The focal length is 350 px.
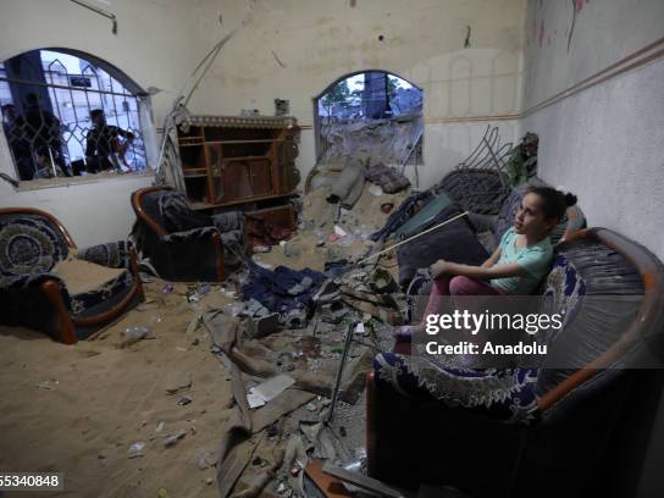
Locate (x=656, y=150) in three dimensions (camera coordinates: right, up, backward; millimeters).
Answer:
(1065, 322, -1118)

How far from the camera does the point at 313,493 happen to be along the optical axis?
1.41 meters

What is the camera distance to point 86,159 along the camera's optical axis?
397 cm

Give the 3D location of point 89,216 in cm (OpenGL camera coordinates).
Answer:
(-257, 34, -385)

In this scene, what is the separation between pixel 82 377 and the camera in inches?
86.5

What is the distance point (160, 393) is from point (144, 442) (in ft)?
1.19

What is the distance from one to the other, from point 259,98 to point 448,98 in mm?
2925

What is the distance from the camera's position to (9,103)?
3.28 m

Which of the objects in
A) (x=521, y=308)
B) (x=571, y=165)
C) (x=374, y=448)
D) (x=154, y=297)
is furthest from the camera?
(x=154, y=297)

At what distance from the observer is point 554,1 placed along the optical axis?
273 centimetres

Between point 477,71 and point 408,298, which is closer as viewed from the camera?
point 408,298

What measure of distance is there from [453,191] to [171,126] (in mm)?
3526

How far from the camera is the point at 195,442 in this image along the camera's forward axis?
1.74 metres

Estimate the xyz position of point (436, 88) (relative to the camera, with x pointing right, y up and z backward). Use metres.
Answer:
(1.44, 2.20, -4.78)

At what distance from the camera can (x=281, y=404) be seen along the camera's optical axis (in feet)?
6.29

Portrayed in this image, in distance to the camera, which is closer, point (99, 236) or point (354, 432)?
point (354, 432)

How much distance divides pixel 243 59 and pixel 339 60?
1.56 metres

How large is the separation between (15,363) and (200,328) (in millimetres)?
1087

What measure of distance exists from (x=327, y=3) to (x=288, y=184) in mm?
2640

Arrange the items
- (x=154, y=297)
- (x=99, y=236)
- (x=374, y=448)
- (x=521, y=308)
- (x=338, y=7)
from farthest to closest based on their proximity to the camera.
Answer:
(x=338, y=7)
(x=99, y=236)
(x=154, y=297)
(x=521, y=308)
(x=374, y=448)

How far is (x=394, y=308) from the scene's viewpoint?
276 cm

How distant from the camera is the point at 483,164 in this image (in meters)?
4.80

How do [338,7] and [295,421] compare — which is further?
[338,7]
